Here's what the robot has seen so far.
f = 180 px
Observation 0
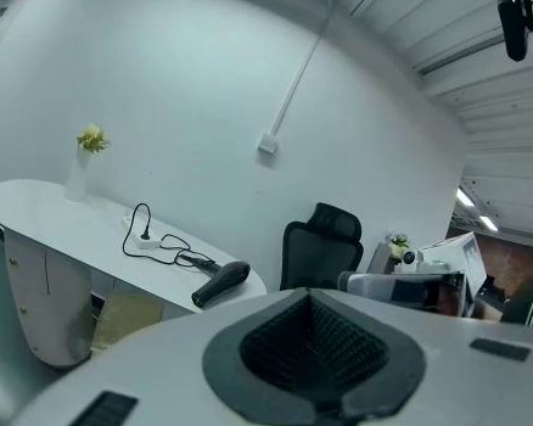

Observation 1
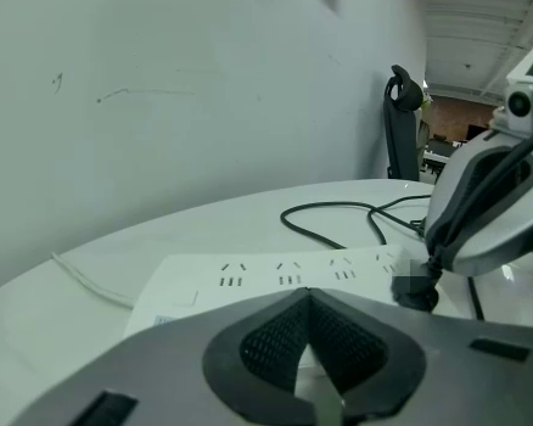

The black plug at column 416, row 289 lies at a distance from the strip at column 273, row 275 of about 11.0 centimeters.
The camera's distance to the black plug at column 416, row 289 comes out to 10.1 centimeters.
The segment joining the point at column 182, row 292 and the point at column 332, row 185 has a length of 34.8 centimeters.
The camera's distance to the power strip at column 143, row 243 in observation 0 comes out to 64.1 centimeters.
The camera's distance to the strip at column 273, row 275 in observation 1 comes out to 14.0 centimeters.
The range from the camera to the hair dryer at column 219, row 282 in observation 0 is 55.8 centimeters.
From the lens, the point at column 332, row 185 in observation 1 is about 38.5 centimeters away.
